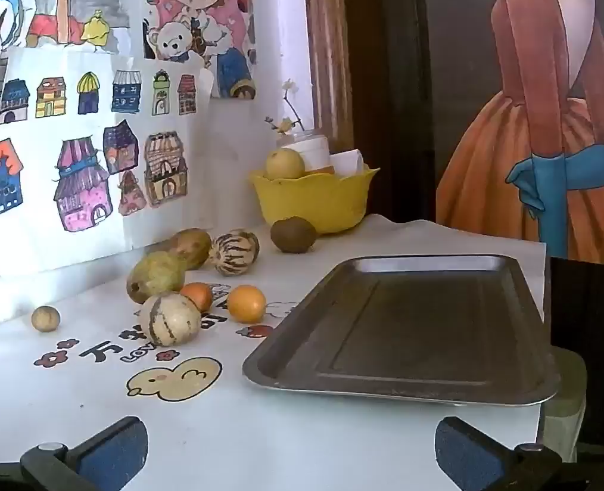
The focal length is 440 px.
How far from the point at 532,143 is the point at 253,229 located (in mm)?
586

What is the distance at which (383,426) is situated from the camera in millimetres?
229

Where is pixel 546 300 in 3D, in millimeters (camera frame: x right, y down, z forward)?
(245, 47, 397)

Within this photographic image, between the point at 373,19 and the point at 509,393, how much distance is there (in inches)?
33.00

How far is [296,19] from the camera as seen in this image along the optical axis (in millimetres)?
781

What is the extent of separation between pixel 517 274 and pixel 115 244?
458 mm

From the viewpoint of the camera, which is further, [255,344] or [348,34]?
[348,34]

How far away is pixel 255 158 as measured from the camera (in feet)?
2.526

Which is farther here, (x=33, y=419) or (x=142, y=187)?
(x=142, y=187)

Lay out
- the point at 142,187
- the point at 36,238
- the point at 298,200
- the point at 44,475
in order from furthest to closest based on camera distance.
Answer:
the point at 298,200 > the point at 142,187 > the point at 36,238 > the point at 44,475

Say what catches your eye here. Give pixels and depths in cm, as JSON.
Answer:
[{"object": "green pear", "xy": [155, 276], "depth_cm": 41.3}, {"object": "kiwi", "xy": [293, 234], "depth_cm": 59.6}, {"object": "yellow bowl", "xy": [316, 198], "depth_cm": 64.5}, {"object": "striped melon", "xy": [170, 319], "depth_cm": 33.2}, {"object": "empty metal tray", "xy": [405, 332], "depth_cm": 34.4}, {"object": "small round brown fruit", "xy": [45, 319], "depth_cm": 37.2}]

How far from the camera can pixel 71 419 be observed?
0.789 ft

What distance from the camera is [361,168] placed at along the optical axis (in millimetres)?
735

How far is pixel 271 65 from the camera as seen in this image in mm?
791

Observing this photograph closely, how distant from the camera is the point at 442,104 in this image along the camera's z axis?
0.890 meters

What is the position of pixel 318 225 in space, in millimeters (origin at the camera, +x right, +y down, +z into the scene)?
(24, -30, 670)

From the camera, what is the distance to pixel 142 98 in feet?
1.801

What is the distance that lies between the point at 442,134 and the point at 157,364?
794 millimetres
